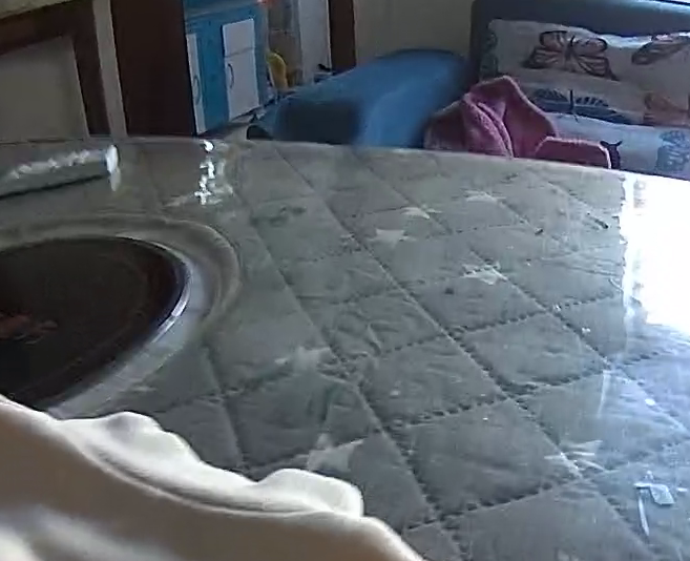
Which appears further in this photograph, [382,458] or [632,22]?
[632,22]

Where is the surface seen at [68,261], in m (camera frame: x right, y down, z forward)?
(-0.179, -0.018, 0.489)

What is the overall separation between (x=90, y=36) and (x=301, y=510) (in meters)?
2.622

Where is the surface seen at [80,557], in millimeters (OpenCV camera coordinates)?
(-79, 77, 209)

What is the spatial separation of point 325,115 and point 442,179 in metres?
0.862

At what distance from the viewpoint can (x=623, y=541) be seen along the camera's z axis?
0.222 meters

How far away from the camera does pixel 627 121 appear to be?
1.615m

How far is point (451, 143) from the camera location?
1545 millimetres

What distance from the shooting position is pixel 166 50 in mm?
2651

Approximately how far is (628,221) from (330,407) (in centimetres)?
26.2

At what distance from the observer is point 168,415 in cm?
31.3

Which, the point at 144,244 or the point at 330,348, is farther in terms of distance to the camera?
the point at 144,244

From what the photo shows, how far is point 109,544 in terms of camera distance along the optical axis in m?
0.214

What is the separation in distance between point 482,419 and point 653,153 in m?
1.397

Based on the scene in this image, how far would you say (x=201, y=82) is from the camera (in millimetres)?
3206

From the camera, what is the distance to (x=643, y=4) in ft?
5.659

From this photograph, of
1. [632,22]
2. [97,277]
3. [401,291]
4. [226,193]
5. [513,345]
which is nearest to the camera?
[513,345]

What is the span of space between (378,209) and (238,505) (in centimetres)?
31.9

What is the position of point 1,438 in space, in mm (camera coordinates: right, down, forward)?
(-123, 51, 256)

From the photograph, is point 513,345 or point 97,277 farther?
point 97,277

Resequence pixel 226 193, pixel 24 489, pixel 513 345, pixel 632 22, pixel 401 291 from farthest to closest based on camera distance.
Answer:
pixel 632 22
pixel 226 193
pixel 401 291
pixel 513 345
pixel 24 489

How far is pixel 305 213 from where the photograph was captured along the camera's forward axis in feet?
1.679

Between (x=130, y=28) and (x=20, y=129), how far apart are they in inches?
23.01
